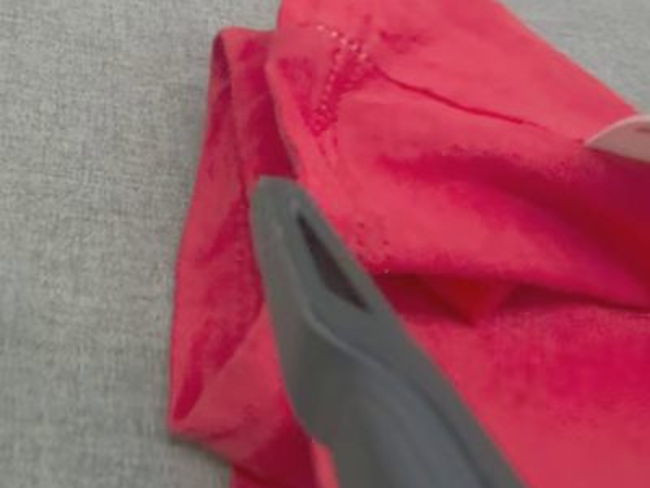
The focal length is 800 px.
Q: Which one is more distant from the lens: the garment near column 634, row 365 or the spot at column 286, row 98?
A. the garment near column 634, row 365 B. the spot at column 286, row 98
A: A
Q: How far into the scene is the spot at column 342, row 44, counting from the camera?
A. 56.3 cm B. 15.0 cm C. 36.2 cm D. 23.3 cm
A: B
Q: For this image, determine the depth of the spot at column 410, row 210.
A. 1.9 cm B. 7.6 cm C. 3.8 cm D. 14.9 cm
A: D
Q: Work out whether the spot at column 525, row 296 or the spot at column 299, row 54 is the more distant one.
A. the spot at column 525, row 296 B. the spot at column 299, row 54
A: A
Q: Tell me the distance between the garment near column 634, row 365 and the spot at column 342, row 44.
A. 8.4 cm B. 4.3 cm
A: A
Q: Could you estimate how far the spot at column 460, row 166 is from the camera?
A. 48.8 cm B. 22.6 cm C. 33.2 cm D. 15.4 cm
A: D
